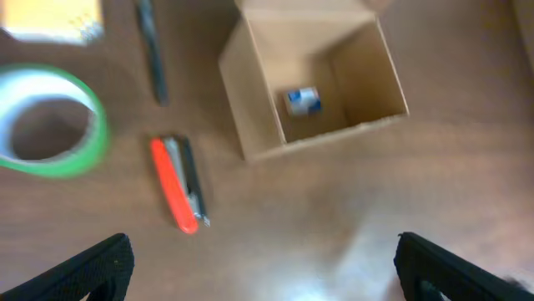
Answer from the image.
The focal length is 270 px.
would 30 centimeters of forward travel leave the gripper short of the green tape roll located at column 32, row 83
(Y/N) N
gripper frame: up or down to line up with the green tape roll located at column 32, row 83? Shift up.
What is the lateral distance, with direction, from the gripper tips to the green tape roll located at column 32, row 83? I'd say 20.5 centimeters to the left.
